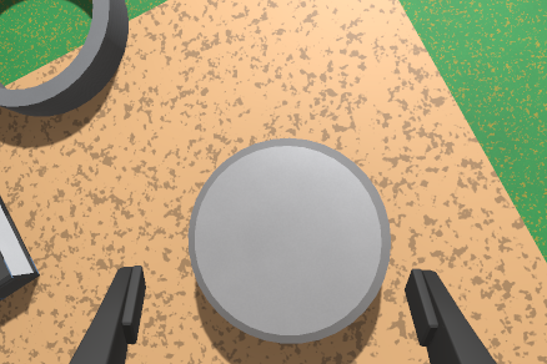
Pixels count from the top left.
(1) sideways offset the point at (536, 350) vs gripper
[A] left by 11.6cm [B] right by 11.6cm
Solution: B
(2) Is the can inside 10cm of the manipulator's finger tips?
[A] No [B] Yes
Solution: B
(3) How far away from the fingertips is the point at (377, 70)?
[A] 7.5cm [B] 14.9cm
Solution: B
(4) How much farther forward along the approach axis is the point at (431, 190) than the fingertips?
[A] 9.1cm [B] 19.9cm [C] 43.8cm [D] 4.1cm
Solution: A
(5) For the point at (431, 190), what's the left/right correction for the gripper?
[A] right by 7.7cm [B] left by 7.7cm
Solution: A
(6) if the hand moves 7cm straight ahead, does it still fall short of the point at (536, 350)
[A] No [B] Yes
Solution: A
